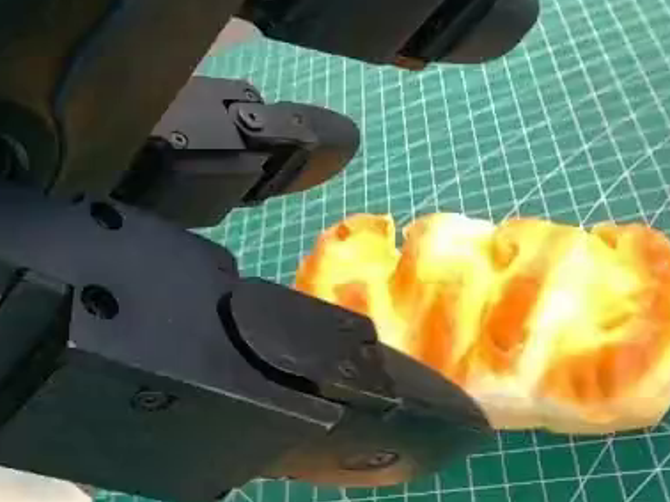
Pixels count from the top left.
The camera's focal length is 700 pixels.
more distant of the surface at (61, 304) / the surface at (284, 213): The surface at (284, 213).
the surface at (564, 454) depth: 21 cm.
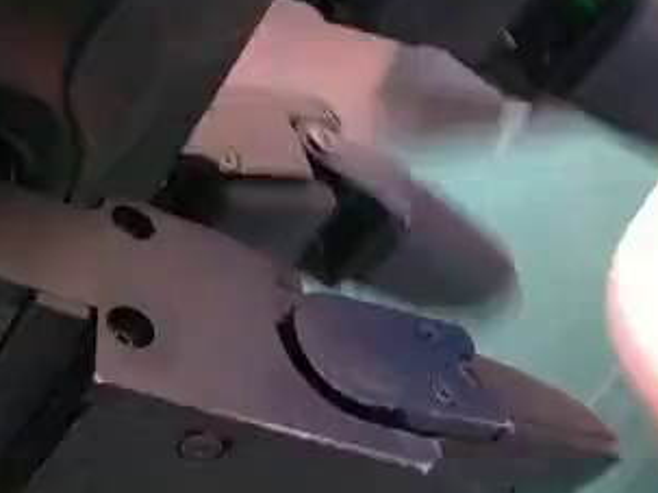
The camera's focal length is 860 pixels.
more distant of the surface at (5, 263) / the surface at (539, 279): The surface at (539, 279).
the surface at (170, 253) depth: 8 cm.
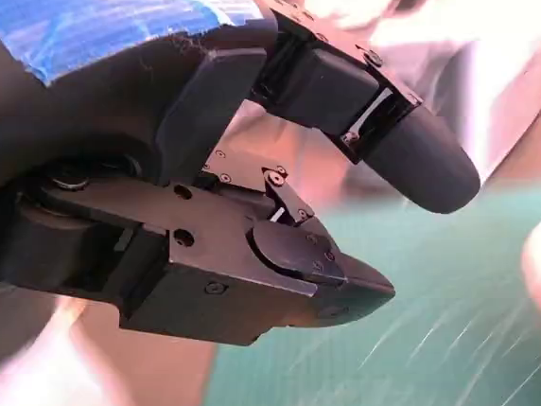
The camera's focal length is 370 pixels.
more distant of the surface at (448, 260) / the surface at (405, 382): The surface at (448, 260).
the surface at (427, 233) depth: 43 cm.
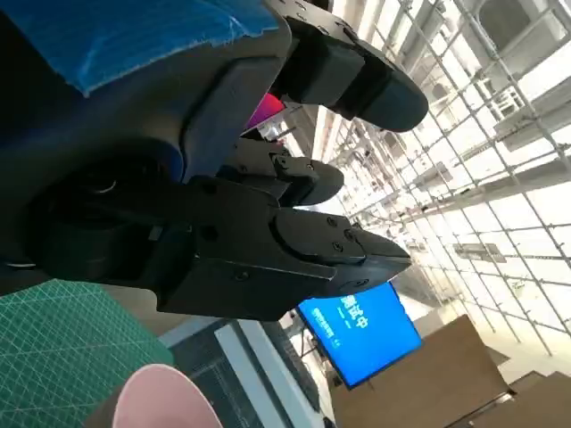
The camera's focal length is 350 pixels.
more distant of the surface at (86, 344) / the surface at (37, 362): The surface at (86, 344).
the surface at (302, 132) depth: 458 cm.
